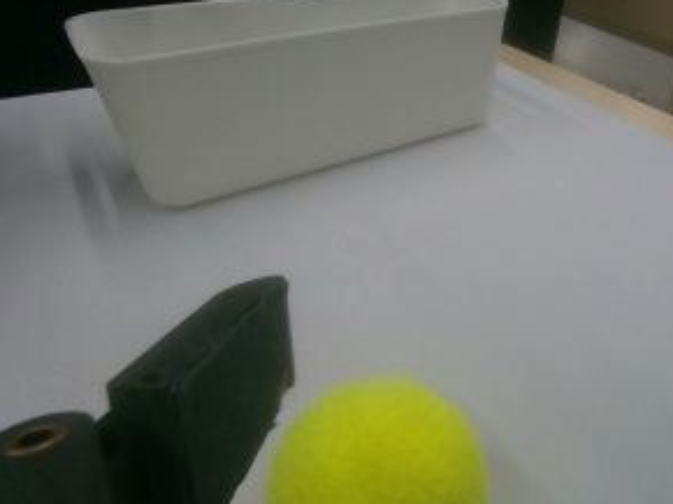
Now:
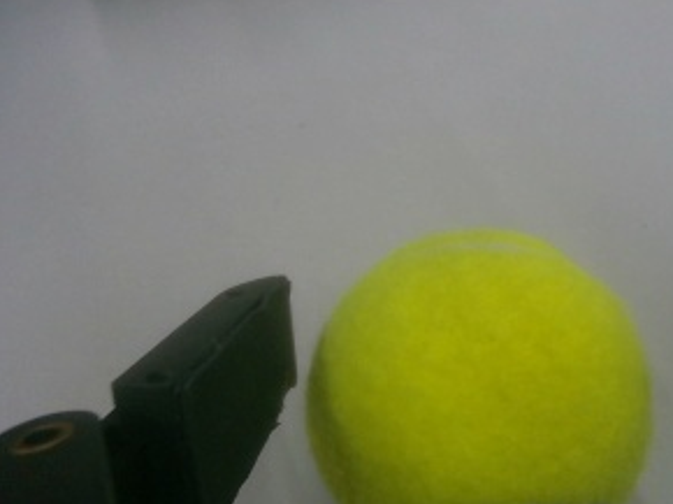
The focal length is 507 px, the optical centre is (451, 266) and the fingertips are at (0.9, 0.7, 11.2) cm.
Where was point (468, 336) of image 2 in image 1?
[358, 436]
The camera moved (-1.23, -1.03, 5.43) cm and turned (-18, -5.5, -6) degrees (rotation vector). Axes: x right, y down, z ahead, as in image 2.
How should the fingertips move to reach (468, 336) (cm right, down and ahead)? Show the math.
Match in image 1: (358, 436)
Lens distortion: small
Corrected for the turn = (358, 436) rotated by (18, 5.5, 6) degrees = (403, 262)
Disparity in y = 262 - 336 = -74 px
Pixels from centre = 262 - 266 = -4 px
Depth = (focal length × move down - pixels from centre × move ahead) / disparity = (507 × (-1.03) - (-4) × 5.43) / (-74) = (-522.21 - (-21.72)) / (-74) = -500.49 / (-74) = 6.8 cm
Right of the camera = (x - centre x) × depth / focal length = (468 - 451) × 6.8 / 507 = 0.2 cm
Down from the camera = (y - centre y) × depth / focal length = (336 - 266) × 6.8 / 507 = 0.9 cm
Offset = (right, down, depth) - fingertips = (0.2, 0.9, 6.8) - (0.9, 0.7, 11.2) = (-0.7, 0.2, -4.4) cm
Between the fingers? maybe
